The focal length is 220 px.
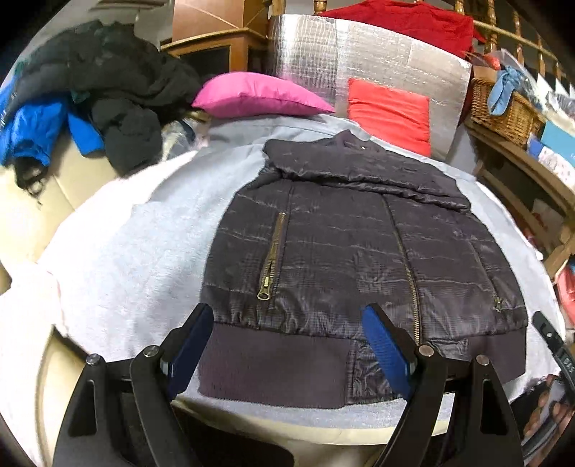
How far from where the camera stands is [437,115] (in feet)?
2.51

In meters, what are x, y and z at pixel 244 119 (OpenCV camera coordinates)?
(-0.127, -0.381, 0.574)

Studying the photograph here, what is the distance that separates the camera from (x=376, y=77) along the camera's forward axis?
75.3cm

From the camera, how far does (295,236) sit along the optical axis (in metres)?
0.27

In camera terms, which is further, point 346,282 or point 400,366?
point 346,282

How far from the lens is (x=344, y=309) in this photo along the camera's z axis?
19.7 cm

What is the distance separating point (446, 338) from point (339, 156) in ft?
1.24

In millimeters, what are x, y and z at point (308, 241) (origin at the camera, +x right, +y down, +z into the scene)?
(26, -6, 268)

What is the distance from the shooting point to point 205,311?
100mm

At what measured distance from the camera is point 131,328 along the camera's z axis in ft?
0.61

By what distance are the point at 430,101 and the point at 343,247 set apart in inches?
42.01

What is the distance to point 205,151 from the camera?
0.55 metres

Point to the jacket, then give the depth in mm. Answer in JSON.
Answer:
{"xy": [359, 247], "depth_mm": 262}

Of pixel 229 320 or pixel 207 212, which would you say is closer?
pixel 229 320

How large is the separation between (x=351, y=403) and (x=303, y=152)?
428 mm

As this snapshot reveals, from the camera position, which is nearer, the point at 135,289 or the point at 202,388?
the point at 202,388

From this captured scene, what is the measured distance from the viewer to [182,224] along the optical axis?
304 mm

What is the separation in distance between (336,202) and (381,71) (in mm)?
922
